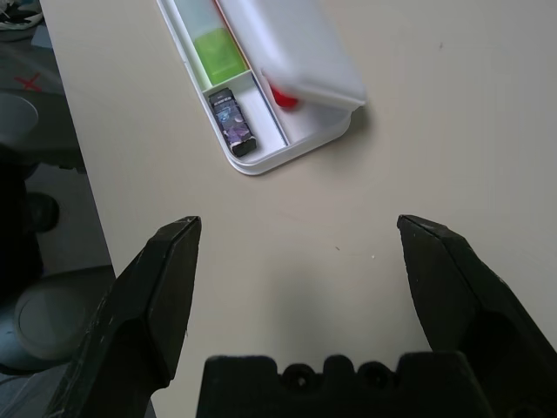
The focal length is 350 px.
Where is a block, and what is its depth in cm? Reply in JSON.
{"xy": [231, 121], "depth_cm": 21.5}
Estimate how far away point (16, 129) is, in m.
0.37
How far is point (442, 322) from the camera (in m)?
0.09
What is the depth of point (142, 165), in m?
0.23
